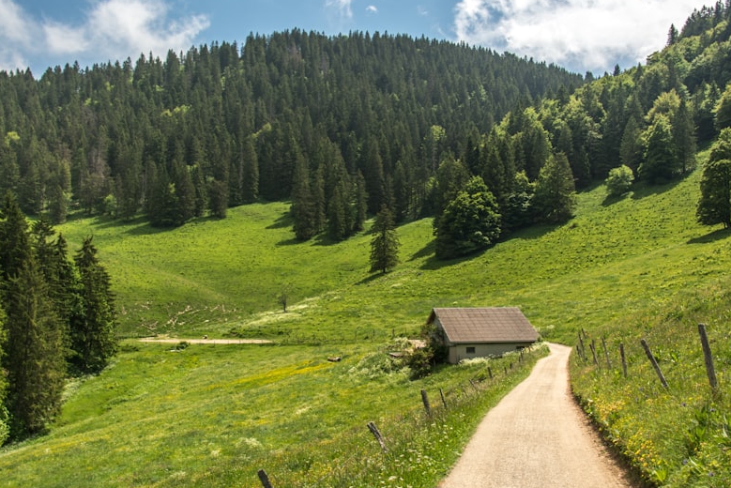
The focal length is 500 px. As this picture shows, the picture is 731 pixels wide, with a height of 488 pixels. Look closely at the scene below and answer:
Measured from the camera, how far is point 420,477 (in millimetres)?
11357

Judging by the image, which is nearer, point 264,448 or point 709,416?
point 709,416

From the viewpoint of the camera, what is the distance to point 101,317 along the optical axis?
5847 centimetres

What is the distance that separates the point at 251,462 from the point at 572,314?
4274 centimetres

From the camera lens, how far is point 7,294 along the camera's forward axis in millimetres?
44473

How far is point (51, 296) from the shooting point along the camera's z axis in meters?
51.8

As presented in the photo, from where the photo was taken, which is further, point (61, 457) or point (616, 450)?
point (61, 457)

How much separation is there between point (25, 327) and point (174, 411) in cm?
1534

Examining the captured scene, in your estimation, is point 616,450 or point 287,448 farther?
point 287,448

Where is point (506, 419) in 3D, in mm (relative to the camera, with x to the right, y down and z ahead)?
(5230, 6553, 18219)

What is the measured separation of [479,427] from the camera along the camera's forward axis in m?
17.3

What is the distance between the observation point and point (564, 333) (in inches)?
1950

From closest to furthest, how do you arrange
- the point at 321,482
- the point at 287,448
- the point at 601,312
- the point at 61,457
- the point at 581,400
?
the point at 321,482, the point at 581,400, the point at 287,448, the point at 61,457, the point at 601,312

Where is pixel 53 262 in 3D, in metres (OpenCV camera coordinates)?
(-34.00, 2.06, 54.04)

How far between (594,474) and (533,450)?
2518mm

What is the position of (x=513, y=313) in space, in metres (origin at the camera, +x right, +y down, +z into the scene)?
(15.32, 7.28, 50.93)

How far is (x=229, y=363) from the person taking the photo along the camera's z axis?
2342 inches

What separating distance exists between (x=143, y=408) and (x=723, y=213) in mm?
81652

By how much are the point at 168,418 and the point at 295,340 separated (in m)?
30.5

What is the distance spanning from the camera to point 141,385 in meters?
51.8

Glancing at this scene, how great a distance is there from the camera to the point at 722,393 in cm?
1056

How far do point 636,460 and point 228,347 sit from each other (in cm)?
6204

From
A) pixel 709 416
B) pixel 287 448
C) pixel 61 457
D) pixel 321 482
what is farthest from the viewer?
pixel 61 457
